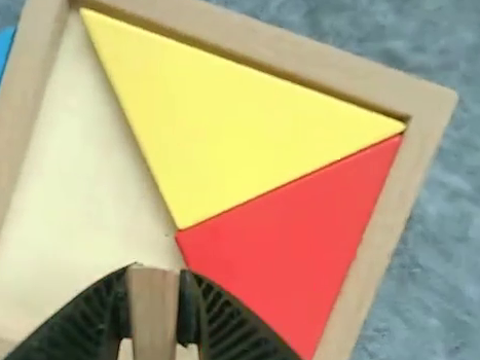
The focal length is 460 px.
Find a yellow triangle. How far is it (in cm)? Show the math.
Location: (227, 131)
Edges: (185, 226), (243, 66)
Apparent size = √((243 − 185)² + (226 − 66)²) = 170 px
Real size ≈ 4.7 cm
Distance from the camera = focal length × real size / apparent size = 460 × 4.7 / 170 = 12.7 cm
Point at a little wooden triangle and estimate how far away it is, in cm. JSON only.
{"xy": [282, 249], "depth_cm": 13.0}
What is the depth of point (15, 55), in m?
0.13
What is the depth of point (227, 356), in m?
0.09
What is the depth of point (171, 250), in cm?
14.1
